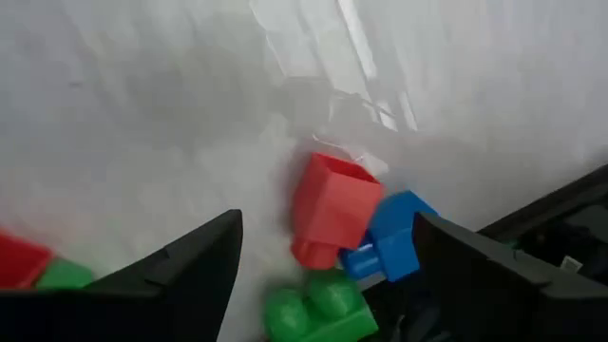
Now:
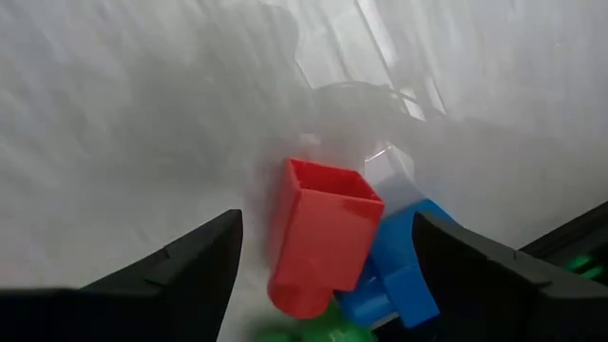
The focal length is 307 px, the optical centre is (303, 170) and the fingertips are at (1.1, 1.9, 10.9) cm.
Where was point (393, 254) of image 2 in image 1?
[386, 224]
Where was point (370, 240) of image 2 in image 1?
[371, 211]
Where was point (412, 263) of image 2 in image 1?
[402, 230]
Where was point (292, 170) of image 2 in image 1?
[318, 159]
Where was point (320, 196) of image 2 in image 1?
[343, 177]
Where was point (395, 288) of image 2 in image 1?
[385, 249]
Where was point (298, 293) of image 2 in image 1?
[317, 249]
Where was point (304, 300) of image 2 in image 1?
[320, 255]
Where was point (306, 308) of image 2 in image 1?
[321, 261]
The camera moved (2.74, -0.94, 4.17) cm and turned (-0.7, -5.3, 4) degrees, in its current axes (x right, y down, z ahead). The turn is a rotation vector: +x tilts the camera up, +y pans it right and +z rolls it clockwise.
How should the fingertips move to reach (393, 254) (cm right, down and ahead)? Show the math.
Match in image 1: (386, 224)
Lens distortion: small
With the camera's turn undone = (386, 224) rotated by (0.7, 5.3, -4) degrees = (421, 215)
Parallax in y = 215 - 254 = -39 px
Pixels from centre = 215 - 170 = 45 px
Depth = (focal length * move down - pixels from centre * move ahead) / parallax = (307 * (-0.94) - 45 * 4.17) / (-39) = (-288.58 - 187.65) / (-39) = -476.23 / (-39) = 12.2 cm
Right of the camera = (x - centre x) * depth / focal length = (393 - 303) * 12.2 / 307 = 3.6 cm
Down from the camera = (y - centre y) * depth / focal length = (254 - 170) * 12.2 / 307 = 3.3 cm
Offset = (right, down, depth) - fingertips = (3.6, 3.3, 12.2) - (1.1, 1.9, 10.9) = (2.5, 1.4, 1.3) cm
Between the fingers? no
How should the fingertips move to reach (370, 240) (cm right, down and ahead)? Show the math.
Match in image 1: (371, 211)
Lens distortion: small
With the camera's turn undone = (371, 211) rotated by (0.7, 5.3, -4) degrees = (404, 202)
Parallax in y = 202 - 240 = -38 px
Pixels from centre = 202 - 170 = 32 px
Depth = (focal length * move down - pixels from centre * move ahead) / parallax = (307 * (-0.94) - 32 * 4.17) / (-38) = (-288.58 - 133.44) / (-38) = -422.02 / (-38) = 11.1 cm
Right of the camera = (x - centre x) * depth / focal length = (370 - 303) * 11.1 / 307 = 2.4 cm
Down from the camera = (y - centre y) * depth / focal length = (240 - 170) * 11.1 / 307 = 2.5 cm
Offset = (right, down, depth) - fingertips = (2.4, 2.5, 11.1) - (1.1, 1.9, 10.9) = (1.3, 0.6, 0.2) cm
Between the fingers? yes
